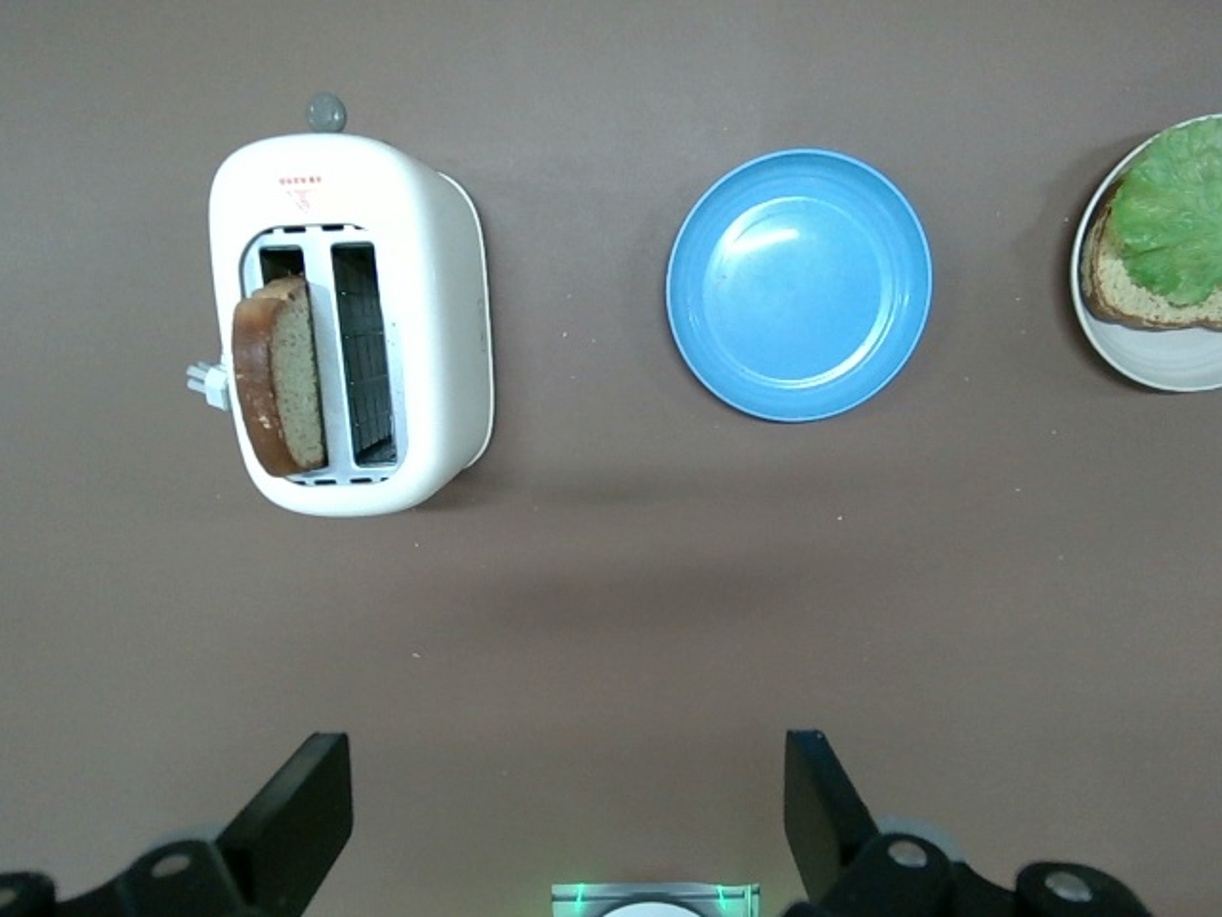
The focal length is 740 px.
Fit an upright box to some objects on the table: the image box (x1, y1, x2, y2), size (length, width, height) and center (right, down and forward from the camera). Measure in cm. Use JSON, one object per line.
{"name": "blue plate", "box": [666, 149, 932, 422], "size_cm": [19.2, 19.1, 1.9], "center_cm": [14.1, -12.8, 56.2]}

